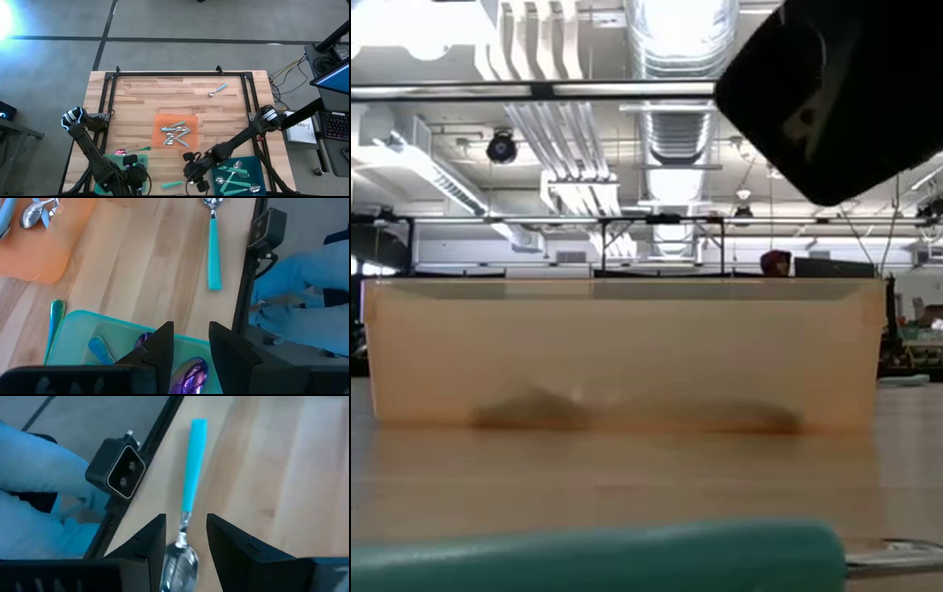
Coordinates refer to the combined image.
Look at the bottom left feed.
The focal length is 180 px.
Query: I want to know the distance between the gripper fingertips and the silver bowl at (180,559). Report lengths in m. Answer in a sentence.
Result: From the fingertips, the distance to the silver bowl at (180,559) comes to 0.063 meters.
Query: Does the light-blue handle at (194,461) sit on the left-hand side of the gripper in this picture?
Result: no
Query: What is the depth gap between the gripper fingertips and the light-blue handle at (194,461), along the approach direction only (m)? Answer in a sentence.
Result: Moving straight along its axis, the tool tip reaches the level of the light-blue handle at (194,461) after 0.096 meters.
